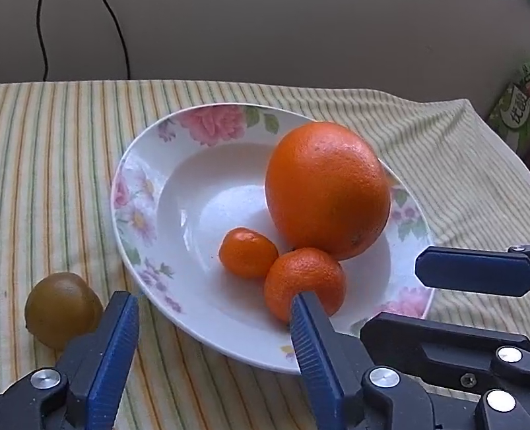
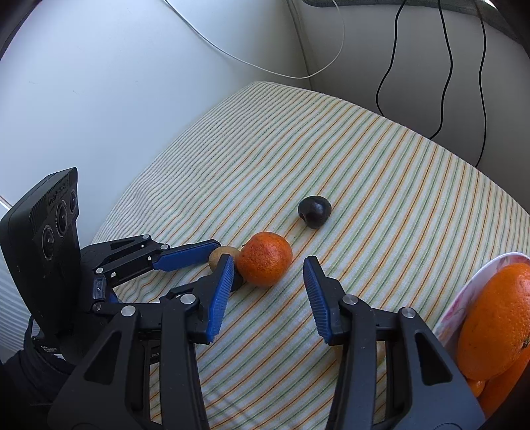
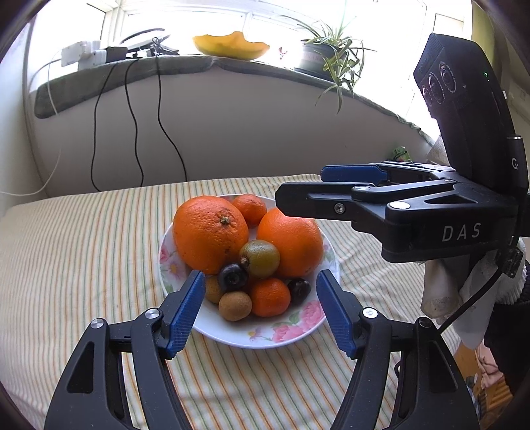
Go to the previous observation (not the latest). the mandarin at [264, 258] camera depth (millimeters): 122
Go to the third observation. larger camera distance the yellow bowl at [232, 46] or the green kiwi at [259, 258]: yellow bowl
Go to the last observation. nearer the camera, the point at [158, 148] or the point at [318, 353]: point at [318, 353]
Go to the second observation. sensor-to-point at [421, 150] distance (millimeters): 151
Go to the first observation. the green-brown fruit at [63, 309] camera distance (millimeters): 139
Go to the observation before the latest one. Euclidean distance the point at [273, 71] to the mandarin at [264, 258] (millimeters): 375
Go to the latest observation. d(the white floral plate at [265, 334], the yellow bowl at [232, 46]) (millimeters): 460
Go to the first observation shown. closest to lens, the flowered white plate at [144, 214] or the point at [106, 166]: flowered white plate at [144, 214]
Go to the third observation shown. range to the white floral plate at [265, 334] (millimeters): 140
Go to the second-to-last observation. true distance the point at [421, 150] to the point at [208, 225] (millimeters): 218
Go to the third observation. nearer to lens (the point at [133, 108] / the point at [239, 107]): point at [133, 108]
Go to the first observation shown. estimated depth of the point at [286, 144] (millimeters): 199
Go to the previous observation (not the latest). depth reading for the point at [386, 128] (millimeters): 175
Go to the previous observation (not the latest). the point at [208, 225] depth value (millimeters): 184
